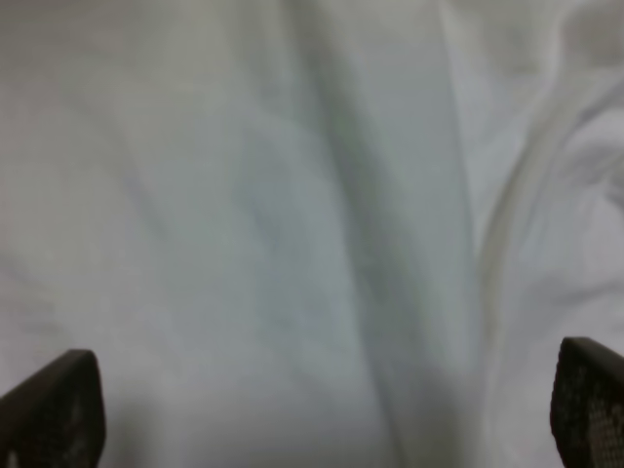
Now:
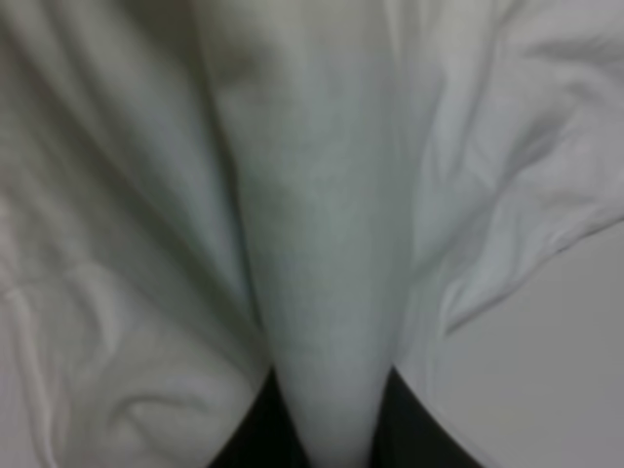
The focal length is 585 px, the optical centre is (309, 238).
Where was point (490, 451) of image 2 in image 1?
out of view
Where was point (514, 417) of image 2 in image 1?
out of view
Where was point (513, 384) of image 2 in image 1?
out of view
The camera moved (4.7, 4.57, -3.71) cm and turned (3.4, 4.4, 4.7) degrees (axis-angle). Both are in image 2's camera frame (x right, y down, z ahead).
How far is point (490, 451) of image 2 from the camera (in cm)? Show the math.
Same point in image 1: out of view, so can't triangulate
Estimated depth ≈ 30.1 cm
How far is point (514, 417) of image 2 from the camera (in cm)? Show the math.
Same point in image 1: out of view, so can't triangulate
Estimated depth ≈ 30.3 cm
